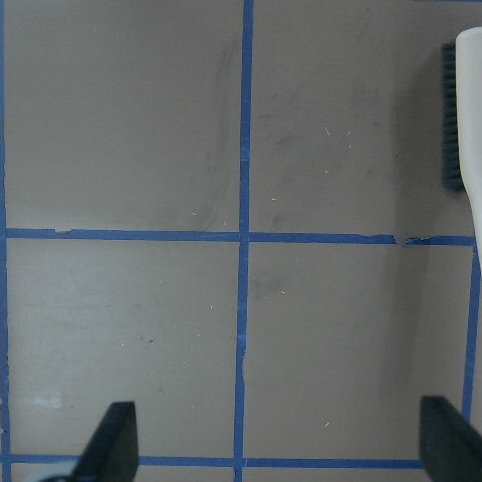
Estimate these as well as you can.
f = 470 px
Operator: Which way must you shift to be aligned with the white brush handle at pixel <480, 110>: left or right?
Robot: Right, no doubt.
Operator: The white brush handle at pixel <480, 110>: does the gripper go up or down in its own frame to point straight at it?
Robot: Move the gripper up.
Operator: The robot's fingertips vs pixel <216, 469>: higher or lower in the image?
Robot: In the image, the robot's fingertips appear higher than pixel <216, 469>.
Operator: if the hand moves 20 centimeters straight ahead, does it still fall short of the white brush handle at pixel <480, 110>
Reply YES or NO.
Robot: YES.
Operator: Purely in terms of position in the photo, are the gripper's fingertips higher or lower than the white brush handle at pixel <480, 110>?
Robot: The gripper's fingertips are lower in the photo.
